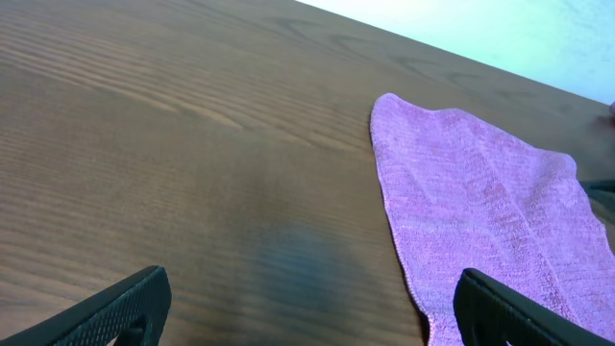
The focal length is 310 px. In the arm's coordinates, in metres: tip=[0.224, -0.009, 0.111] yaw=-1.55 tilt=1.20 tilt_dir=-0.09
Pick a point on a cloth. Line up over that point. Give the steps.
Cloth: at (487, 208)
Where the gripper would land: below the picture
Error right in the picture ≈ 0.236 m
Error up in the picture ≈ 0.159 m
Picture right, in the arm's axes = (cos(yaw), sin(yaw)) = (cos(-1.55), sin(-1.55)) = (0.021, -1.000)
Picture up, in the arm's axes = (-sin(yaw), cos(yaw)) = (1.000, 0.021)
Move = error right × picture right + error up × picture up = 0.236 × (0.021, -1.000) + 0.159 × (1.000, 0.021) = (0.164, -0.233) m
New position = tip + move = (0.224, -0.009) + (0.164, -0.233) = (0.388, -0.242) m
Distance to move = √(0.164² + (-0.233)²) = 0.285 m
Lined up already (within 0.02 m)? 0.285 ≥ 0.02, so no
